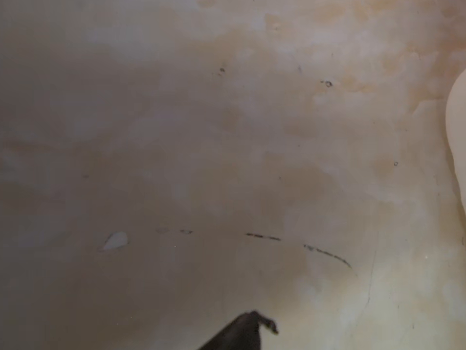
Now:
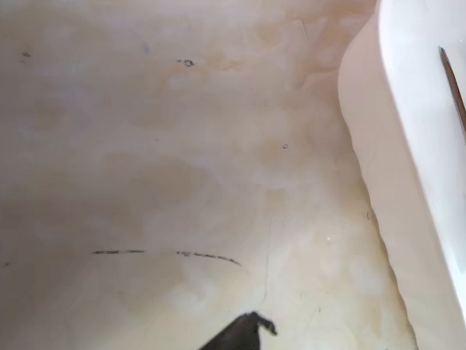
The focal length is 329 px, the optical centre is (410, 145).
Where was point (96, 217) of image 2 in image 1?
[251, 204]
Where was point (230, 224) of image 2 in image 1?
[347, 228]
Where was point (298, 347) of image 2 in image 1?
out of view
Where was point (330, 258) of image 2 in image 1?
[426, 276]
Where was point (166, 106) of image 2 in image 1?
[308, 119]
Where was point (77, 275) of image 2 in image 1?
[234, 250]
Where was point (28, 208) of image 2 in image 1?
[209, 189]
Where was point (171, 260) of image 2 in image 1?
[299, 251]
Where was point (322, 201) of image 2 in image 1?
[423, 220]
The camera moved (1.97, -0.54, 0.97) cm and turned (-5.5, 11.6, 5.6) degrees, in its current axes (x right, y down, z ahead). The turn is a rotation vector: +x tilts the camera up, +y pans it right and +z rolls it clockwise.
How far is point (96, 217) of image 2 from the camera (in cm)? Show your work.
In image 1: (251, 204)
Lens distortion: small
Corrected for the turn = (251, 204) rotated by (5.5, -11.6, -5.6) degrees = (168, 198)
Shift in x = 168 − 96 = 72 px
Pixels from centre = 168 − 410 = -242 px
Depth = (focal length × move right − pixels from centre × move ahead) ÷ shift = (329 × 1.97 − (-242) × 0.97) ÷ 72 = (648.13 − (-234.74)) ÷ 72 = 882.87 ÷ 72 = 12.3 cm
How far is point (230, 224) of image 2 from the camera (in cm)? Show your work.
In image 1: (347, 228)
Lens distortion: small, but non-square pixels can throw off triangulation
Depth ≈ 14.5 cm
